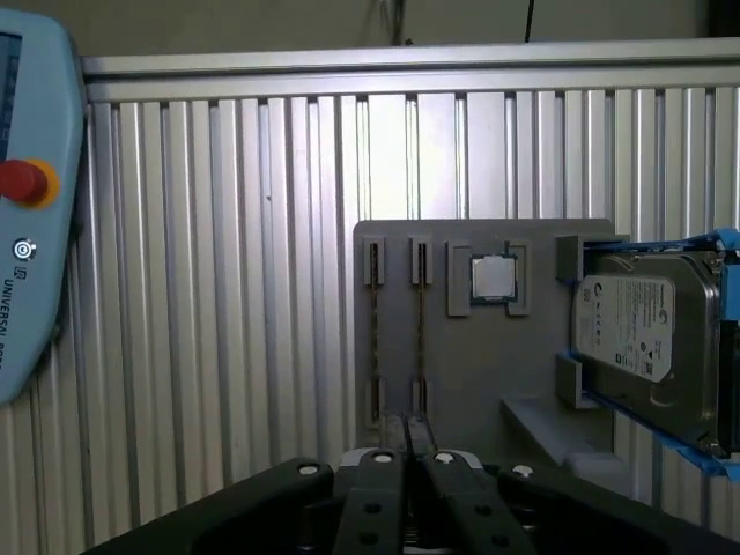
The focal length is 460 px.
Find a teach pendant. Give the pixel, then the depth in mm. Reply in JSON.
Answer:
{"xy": [29, 208], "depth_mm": 334}

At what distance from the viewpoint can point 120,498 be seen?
37.8 cm

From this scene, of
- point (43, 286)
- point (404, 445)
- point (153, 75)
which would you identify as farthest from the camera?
point (153, 75)

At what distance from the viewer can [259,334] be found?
0.370m

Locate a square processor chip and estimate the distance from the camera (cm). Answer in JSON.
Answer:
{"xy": [494, 279], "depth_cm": 34.7}

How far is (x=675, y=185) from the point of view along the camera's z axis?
36.2cm

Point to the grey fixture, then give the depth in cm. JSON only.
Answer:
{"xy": [544, 248], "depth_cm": 35.7}

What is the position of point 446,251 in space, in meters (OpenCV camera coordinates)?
(0.059, -0.024, 0.354)

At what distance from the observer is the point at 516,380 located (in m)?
0.363

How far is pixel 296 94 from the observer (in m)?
0.361

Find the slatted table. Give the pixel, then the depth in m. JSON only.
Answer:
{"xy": [209, 290], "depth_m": 0.369}

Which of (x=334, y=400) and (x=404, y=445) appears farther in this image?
(x=334, y=400)

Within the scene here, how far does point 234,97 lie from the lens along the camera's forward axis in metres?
0.362

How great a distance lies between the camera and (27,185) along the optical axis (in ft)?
1.036

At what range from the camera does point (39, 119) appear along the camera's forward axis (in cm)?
33.2

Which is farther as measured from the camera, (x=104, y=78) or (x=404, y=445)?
(x=104, y=78)

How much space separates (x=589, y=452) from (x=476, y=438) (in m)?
0.134

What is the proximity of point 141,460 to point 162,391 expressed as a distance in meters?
0.062

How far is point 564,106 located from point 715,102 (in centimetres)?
12.1

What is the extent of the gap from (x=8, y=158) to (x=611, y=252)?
0.433m

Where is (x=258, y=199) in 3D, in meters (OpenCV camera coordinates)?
(-0.090, -0.067, 0.365)
